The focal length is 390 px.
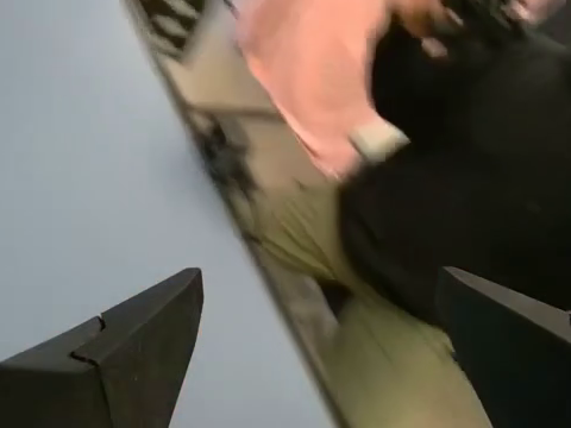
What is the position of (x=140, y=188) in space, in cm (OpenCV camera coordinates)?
(-12.9, -2.3, 34.4)

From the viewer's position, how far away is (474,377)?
89 millimetres

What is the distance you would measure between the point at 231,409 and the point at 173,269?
11.7 centimetres

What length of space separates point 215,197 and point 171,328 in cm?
31.9

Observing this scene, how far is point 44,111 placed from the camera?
12.89 inches

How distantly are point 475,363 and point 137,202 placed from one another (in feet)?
0.990

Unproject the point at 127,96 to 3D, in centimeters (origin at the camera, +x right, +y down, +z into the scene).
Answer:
(-16.5, -12.3, 40.3)

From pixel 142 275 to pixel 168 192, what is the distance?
95 mm

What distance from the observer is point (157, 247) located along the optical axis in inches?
12.53

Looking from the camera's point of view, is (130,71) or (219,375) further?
(130,71)

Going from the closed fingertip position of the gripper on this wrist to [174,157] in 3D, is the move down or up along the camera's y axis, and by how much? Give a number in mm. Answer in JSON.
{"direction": "up", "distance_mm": 78}

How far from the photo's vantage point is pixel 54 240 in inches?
10.60

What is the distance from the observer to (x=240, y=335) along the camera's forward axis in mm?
319

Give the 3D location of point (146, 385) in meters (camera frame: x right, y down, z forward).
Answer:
(-0.027, 0.033, 0.073)

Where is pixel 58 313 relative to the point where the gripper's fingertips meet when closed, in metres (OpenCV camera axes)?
(-0.156, 0.043, 0.135)

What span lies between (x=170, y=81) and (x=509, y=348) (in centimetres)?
46.8

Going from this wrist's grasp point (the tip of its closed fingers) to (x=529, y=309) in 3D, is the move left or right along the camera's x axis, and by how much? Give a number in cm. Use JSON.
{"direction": "right", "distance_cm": 3.9}

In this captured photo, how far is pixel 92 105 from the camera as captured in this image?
1.199 feet

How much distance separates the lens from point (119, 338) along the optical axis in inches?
2.58

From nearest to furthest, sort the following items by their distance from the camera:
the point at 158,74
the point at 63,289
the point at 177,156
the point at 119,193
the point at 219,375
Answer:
the point at 63,289, the point at 219,375, the point at 119,193, the point at 177,156, the point at 158,74

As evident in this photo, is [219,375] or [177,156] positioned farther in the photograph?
[177,156]

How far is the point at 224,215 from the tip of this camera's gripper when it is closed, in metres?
0.289

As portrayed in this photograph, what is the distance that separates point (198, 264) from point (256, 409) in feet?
0.412

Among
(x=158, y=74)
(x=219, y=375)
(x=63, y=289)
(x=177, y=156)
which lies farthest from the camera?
(x=158, y=74)

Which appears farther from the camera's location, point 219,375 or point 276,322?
point 276,322

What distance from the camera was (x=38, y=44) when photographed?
368 mm

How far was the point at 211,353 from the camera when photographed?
0.960 ft
